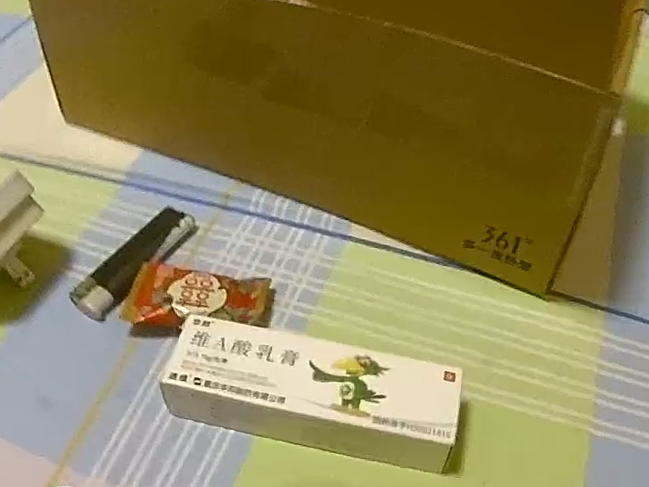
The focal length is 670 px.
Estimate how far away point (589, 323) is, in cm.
33.1
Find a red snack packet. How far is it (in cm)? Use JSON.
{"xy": [166, 293], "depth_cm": 32.5}
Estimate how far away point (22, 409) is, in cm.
30.1
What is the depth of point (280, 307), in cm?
34.0
